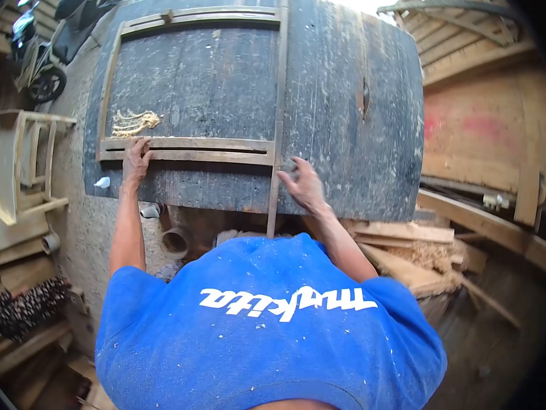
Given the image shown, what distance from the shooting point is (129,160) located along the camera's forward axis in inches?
17.58

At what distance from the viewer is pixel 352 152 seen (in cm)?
63.2

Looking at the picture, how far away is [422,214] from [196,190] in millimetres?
905

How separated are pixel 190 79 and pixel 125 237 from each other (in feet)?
1.63

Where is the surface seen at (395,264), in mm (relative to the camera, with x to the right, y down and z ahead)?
(772, 370, 1108)

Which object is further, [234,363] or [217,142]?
[217,142]

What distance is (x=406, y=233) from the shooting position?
3.931ft

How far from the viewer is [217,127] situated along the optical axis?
57.2 cm

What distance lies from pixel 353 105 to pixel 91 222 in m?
2.04

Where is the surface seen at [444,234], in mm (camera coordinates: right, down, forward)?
(1083, 186, 973)

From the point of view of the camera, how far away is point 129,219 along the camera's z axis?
39.4 centimetres

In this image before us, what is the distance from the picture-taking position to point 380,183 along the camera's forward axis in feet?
2.17

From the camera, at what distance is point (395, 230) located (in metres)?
1.26

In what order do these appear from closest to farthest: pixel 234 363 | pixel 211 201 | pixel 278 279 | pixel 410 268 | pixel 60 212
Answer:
1. pixel 234 363
2. pixel 278 279
3. pixel 211 201
4. pixel 410 268
5. pixel 60 212

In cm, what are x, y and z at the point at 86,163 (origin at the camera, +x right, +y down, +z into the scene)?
(-69.2, -15.4, 53.7)

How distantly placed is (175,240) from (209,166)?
0.91 meters

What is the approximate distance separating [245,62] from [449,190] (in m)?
1.35

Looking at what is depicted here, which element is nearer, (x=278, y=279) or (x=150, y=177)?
(x=278, y=279)

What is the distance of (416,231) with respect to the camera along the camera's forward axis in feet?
3.79

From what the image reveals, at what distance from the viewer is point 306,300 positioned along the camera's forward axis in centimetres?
23.3

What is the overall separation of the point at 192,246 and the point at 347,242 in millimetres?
1176

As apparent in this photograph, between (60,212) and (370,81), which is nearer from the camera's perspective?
(370,81)

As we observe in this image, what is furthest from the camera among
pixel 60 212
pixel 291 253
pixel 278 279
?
pixel 60 212
